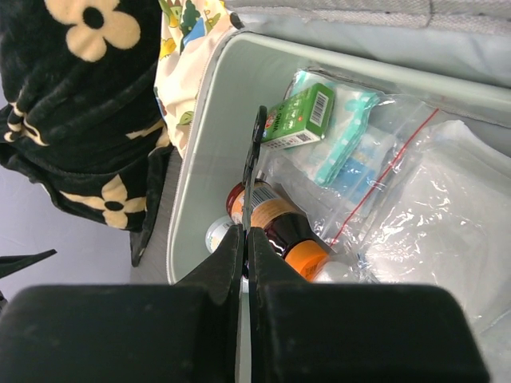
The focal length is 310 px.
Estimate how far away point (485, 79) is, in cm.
8.5
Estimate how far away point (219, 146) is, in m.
0.268
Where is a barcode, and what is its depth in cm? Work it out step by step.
Location: (322, 100)
Edges: (315, 124), (323, 94)
Apparent size = sqrt((323 - 315)^2 + (124 - 94)^2) = 31 px
True size ≈ 2.1 cm
Distance = focal length * true size / apparent size = 310 * 2.1 / 31 = 21.0 cm
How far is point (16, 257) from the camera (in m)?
0.355
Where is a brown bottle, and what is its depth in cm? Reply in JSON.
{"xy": [286, 227], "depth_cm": 22.0}
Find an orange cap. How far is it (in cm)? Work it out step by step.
Location: (307, 254)
Edges: (294, 246), (317, 265)
Apparent size = sqrt((317 - 294)^2 + (265 - 246)^2) = 30 px
True size ≈ 1.9 cm
Distance = focal length * true size / apparent size = 310 * 1.9 / 30 = 19.6 cm
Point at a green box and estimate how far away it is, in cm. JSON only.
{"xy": [297, 121], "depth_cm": 20.2}
